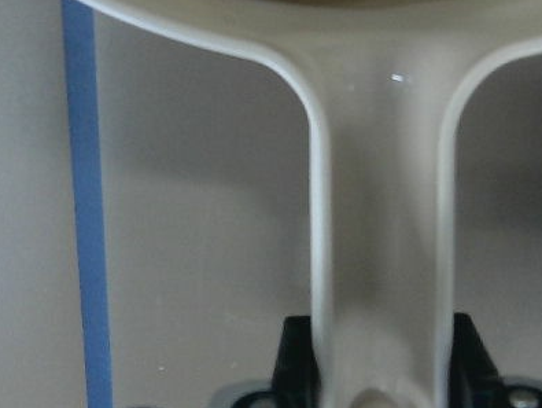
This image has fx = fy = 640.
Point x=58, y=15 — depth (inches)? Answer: About 7.9 in from the camera.
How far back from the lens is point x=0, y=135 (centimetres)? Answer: Around 21.7 cm.
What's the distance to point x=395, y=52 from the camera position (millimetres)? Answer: Approximately 150 mm.
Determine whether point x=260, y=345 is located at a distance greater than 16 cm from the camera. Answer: yep
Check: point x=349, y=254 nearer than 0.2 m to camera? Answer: yep
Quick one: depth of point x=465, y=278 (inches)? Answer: It's about 8.5 in away.
